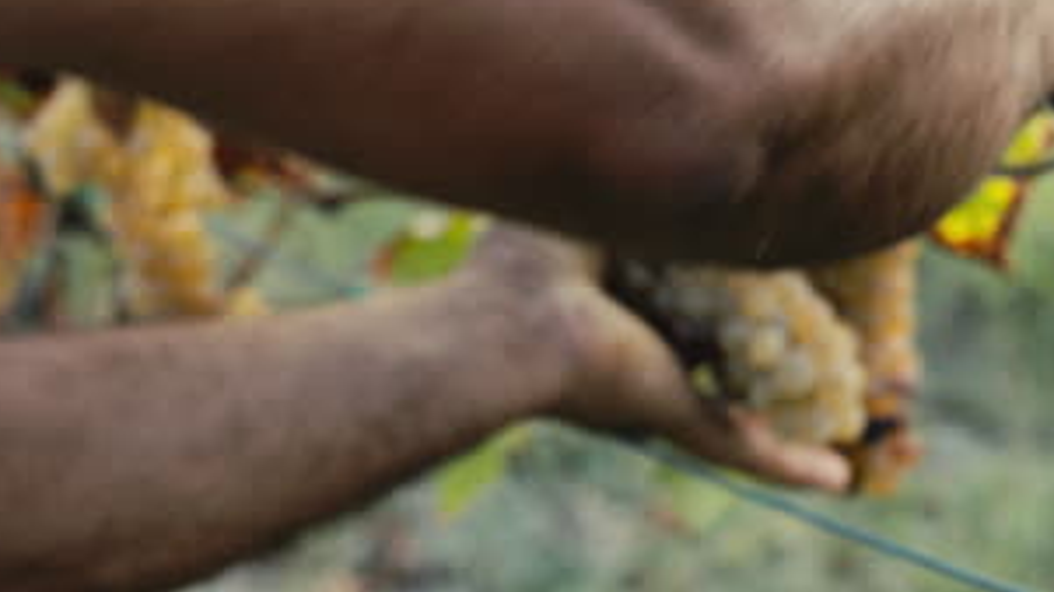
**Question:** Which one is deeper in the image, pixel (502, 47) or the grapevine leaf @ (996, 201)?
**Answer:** The grapevine leaf @ (996, 201)

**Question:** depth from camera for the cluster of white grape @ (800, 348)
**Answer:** 83.1 cm

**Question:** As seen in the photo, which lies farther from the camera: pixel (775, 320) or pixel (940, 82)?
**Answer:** Pixel (775, 320)

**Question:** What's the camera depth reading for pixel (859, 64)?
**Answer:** 62.7 cm

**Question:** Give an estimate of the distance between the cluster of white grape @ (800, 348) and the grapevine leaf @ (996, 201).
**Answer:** 9.8 cm

